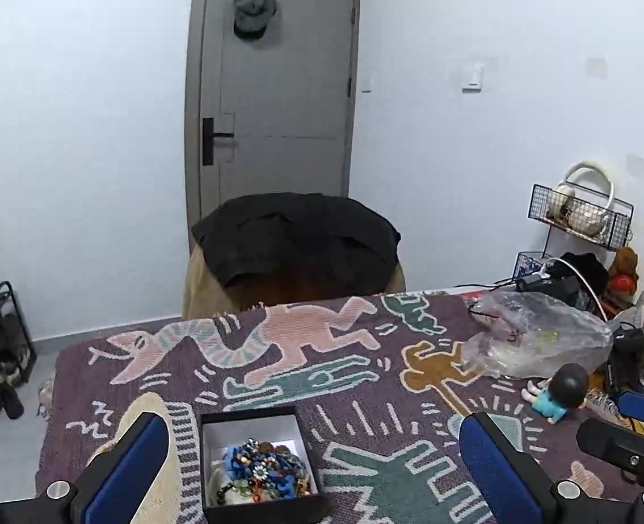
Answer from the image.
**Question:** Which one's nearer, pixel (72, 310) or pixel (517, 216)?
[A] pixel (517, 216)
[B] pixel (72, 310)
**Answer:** A

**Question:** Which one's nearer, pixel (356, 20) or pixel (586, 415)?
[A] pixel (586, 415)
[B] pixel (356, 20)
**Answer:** A

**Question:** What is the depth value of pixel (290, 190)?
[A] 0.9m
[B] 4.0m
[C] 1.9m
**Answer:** C

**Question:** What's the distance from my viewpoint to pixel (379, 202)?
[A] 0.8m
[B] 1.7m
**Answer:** B

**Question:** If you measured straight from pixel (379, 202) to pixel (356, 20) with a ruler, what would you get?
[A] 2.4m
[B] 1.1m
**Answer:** B

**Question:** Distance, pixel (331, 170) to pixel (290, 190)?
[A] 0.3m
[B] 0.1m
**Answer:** A

